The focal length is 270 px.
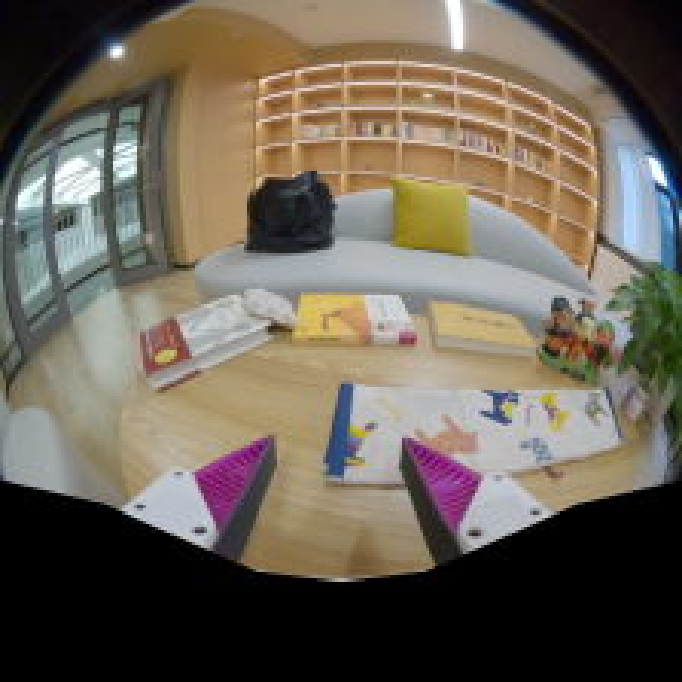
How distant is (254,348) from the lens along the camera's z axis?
16.31 inches

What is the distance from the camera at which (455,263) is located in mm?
1033

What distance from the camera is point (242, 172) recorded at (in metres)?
2.223

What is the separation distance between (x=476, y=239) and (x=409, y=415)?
1.226 metres

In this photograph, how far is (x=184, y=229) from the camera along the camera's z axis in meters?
1.880

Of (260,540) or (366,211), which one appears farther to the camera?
(366,211)

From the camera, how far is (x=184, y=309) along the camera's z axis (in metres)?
1.493

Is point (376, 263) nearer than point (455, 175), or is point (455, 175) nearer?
point (376, 263)

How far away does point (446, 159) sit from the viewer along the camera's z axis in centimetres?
203.5

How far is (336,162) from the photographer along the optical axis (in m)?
2.373

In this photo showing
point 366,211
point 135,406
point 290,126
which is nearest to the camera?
point 135,406

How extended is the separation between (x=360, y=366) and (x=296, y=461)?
0.571 feet

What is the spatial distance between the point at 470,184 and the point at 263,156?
2.231 meters

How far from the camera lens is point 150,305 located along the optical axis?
5.067 feet

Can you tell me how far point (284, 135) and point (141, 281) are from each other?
2.190m

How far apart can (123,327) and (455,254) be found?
202.7cm

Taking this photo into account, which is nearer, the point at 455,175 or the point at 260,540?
the point at 260,540

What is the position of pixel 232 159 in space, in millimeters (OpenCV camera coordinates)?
(-1085, -1803, 2038)

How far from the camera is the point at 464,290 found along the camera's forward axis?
0.815 meters

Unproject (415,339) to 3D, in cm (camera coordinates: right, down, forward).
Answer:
(12.2, -0.1, 42.7)

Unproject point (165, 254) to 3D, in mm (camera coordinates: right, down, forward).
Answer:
(-1582, -774, 1924)

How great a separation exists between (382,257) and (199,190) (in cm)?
195.5

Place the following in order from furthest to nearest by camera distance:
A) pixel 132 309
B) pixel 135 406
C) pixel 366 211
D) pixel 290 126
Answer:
pixel 290 126, pixel 132 309, pixel 366 211, pixel 135 406
